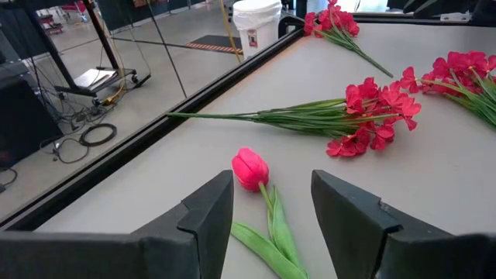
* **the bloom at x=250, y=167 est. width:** 3.9 centimeters
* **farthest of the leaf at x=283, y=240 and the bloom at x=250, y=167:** the bloom
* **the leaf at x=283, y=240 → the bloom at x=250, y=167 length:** 7.1 centimeters
